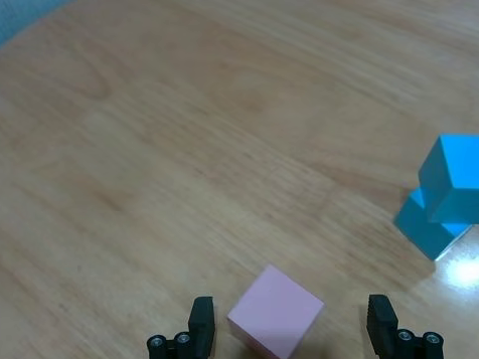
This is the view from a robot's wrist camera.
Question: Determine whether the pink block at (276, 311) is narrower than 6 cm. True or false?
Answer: true

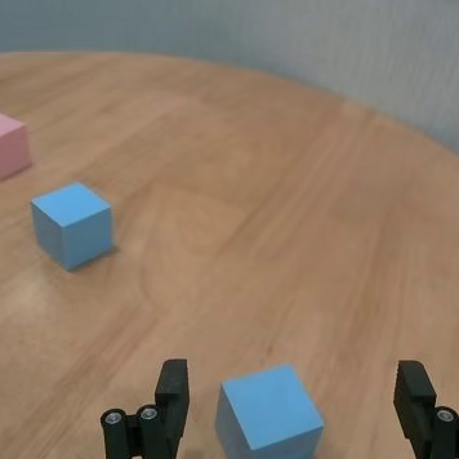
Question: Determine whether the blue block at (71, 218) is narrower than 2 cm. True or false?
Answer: false

